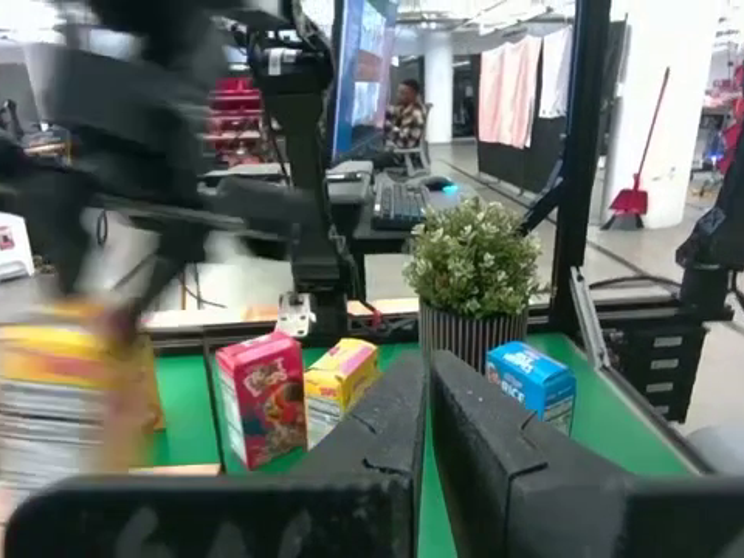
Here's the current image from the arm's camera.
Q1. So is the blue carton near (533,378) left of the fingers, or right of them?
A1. right

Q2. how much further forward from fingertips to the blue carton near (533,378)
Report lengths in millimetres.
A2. approximately 279 millimetres

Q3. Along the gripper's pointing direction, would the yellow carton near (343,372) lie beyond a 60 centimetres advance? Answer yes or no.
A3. no

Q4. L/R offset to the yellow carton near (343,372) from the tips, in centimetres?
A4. left by 4.5 centimetres

